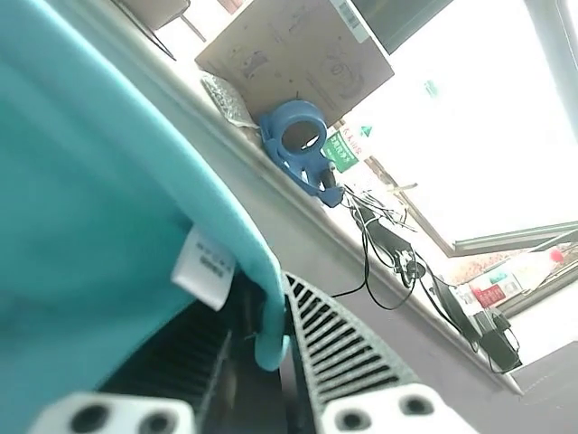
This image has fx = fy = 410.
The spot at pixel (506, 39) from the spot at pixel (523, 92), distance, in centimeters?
17.6 centimetres
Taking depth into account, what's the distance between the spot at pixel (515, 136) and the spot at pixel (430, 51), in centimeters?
40.5 centimetres
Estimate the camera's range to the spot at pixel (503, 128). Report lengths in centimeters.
124.9 centimetres
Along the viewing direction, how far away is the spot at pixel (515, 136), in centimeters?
126.4 centimetres
